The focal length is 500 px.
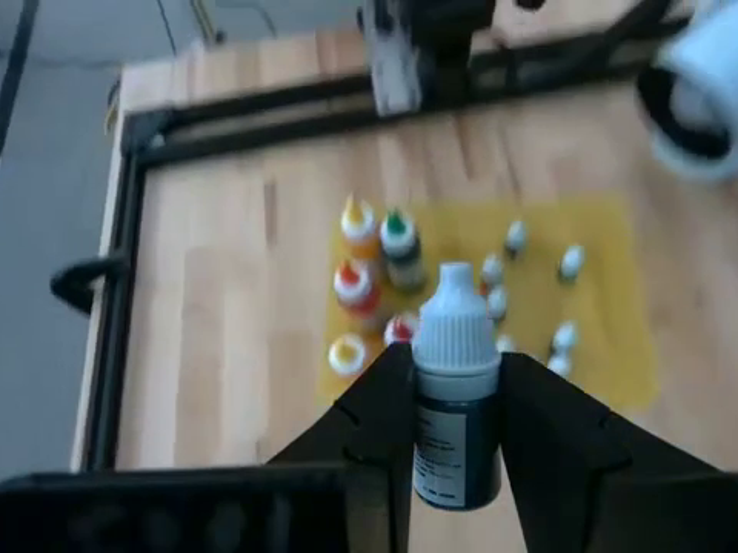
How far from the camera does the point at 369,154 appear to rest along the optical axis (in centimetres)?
56.0

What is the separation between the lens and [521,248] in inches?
18.69

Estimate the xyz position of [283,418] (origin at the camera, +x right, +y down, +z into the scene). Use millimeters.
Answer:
(-74, 126, 449)

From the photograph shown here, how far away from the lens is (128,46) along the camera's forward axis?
6.826 feet

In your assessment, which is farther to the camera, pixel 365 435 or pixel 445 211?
pixel 445 211

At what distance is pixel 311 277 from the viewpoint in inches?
19.90

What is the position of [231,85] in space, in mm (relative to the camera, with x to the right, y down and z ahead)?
(-166, -234, 628)

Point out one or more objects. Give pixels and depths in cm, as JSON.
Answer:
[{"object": "white-capped bottle", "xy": [454, 403], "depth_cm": 9.0}]

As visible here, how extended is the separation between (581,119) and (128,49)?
207.5 centimetres

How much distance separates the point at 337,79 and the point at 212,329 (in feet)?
1.051

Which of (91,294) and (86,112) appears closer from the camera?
(91,294)

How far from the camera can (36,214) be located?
1787mm

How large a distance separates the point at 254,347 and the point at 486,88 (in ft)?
1.232

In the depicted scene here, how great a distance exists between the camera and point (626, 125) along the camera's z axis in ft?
1.691

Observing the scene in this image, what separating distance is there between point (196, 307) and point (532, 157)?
0.381 metres

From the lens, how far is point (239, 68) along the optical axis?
63.8cm

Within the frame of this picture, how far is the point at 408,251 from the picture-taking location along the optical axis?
16.00 inches

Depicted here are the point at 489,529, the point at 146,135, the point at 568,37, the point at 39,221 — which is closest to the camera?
the point at 489,529
